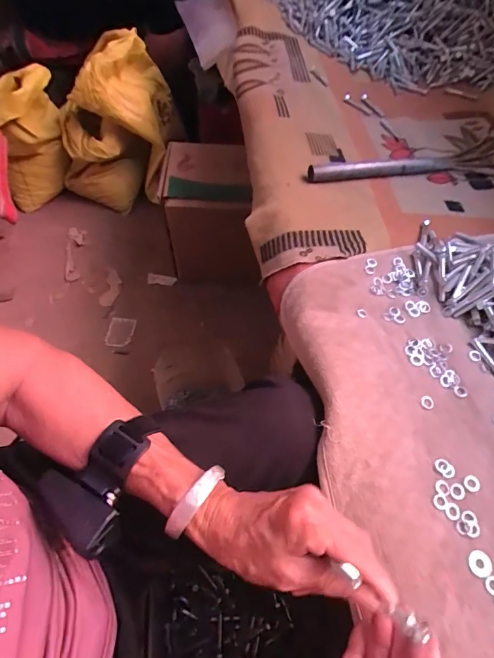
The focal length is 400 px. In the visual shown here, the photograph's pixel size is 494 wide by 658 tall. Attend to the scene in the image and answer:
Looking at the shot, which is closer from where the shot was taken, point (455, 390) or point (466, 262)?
point (455, 390)

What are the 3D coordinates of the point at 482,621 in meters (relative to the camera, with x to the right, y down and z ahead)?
(0.174, 0.217, 0.295)

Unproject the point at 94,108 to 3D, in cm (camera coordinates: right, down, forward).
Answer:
(-34.2, -49.4, 89.3)

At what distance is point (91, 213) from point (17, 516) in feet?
3.145

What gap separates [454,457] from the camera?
355 millimetres

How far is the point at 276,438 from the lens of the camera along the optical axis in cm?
35.2

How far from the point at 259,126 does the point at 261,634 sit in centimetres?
74.8

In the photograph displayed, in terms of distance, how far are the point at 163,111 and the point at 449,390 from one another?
3.132 feet

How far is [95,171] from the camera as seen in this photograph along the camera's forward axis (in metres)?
1.030

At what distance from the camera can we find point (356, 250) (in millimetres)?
472

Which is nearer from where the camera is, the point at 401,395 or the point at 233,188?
the point at 401,395

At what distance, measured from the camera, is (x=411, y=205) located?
52.4 cm

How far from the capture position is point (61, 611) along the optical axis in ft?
0.949

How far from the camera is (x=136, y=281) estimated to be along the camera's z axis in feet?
3.286

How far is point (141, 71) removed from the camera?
952 mm

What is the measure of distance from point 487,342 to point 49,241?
100.2 cm

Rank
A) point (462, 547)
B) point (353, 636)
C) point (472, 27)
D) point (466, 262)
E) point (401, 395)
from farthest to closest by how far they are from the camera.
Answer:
point (472, 27) > point (466, 262) > point (401, 395) > point (462, 547) > point (353, 636)

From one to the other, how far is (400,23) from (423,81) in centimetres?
12.5

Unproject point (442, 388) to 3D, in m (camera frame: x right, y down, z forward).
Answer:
(0.191, 0.059, 0.391)

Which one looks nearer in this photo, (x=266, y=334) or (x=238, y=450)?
(x=238, y=450)

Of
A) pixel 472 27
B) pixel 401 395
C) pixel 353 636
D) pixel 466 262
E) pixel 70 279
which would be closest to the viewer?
pixel 353 636

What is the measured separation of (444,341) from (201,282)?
0.646m

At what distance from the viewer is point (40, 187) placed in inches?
41.52
